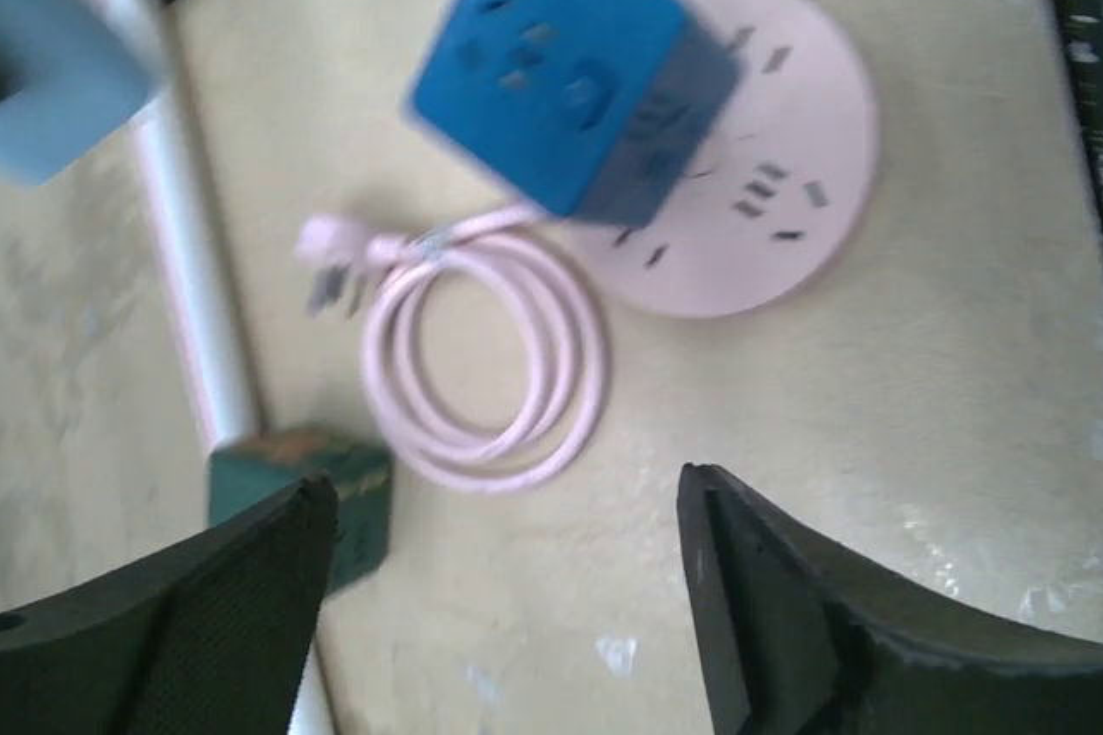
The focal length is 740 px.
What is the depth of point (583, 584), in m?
0.292
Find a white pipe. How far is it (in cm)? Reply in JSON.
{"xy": [189, 251], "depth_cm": 33.9}
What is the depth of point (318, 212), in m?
0.329
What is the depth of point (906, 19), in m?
0.220
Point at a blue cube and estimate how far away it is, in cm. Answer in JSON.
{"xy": [574, 85], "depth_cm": 17.4}
